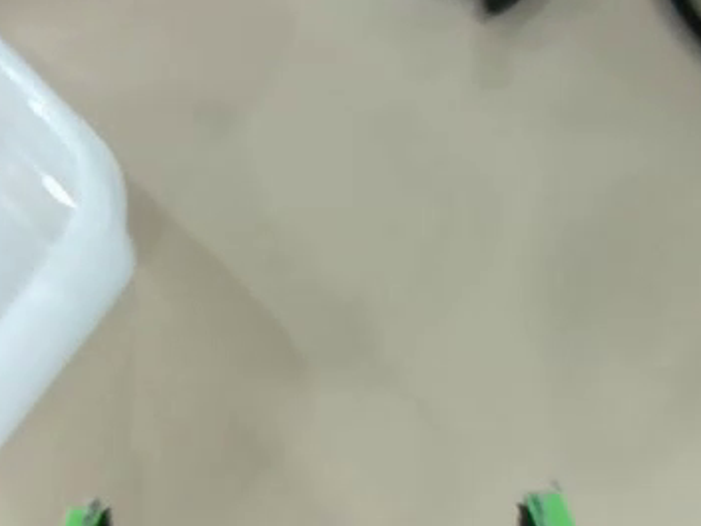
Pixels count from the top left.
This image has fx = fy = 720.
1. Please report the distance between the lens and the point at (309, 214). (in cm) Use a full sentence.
The depth at the point at (309, 214) is 34.6 cm.
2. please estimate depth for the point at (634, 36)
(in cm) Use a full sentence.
From the lens, the point at (634, 36) is about 36.7 cm away.
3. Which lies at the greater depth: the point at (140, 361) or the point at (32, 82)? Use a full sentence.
Of the point at (140, 361) and the point at (32, 82), the camera is farther from the point at (140, 361).
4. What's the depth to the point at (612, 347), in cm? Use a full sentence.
In camera coordinates, the point at (612, 347) has a depth of 33.7 cm.
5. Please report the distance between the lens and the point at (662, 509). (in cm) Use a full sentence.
Along the camera's viewing axis, the point at (662, 509) is 32.2 cm out.
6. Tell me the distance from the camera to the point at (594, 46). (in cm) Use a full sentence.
Relative to the camera, the point at (594, 46) sits at a depth of 36.5 cm.
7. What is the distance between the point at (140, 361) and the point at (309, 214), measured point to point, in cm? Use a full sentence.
distance from the point at (140, 361) to the point at (309, 214) is roughly 10.8 cm
